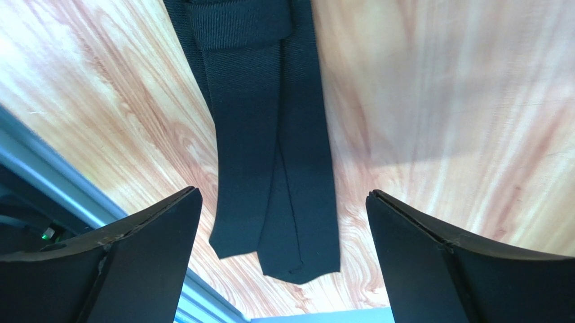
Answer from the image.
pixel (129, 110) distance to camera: 13.9 centimeters
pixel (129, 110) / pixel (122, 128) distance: 1.3 centimeters
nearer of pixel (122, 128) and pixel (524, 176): pixel (122, 128)
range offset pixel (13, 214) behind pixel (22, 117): 3.1 centimeters
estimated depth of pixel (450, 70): 12.3 centimeters
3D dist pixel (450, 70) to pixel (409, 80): 1.7 centimeters
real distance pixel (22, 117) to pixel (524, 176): 27.7 centimeters
